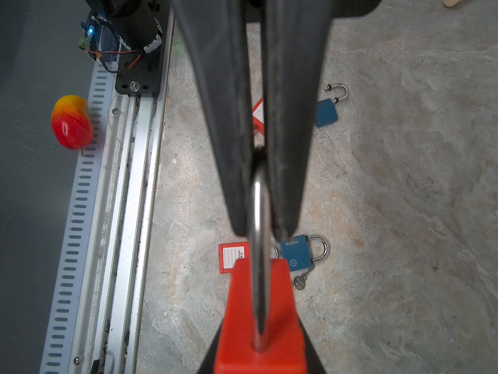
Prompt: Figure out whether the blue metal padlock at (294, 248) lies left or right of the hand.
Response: That's right.

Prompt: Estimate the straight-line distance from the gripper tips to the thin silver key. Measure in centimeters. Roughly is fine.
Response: That's about 23 centimetres.

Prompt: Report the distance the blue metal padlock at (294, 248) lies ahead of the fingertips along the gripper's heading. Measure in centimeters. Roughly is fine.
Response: About 18 centimetres.

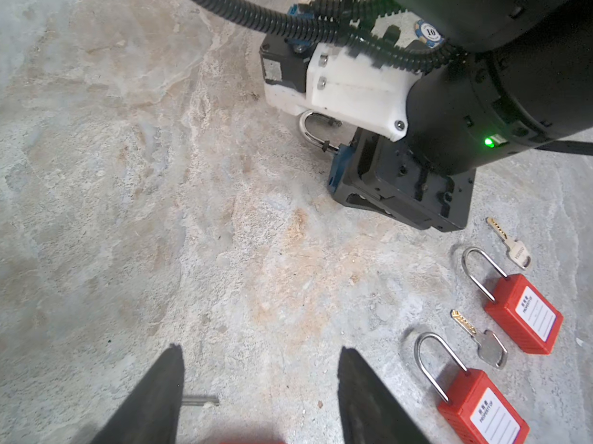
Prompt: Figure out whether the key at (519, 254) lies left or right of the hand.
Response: That's right.

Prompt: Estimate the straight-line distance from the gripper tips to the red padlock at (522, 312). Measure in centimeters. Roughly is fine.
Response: That's about 27 centimetres.

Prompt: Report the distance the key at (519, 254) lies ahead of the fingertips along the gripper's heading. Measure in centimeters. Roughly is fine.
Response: About 18 centimetres.

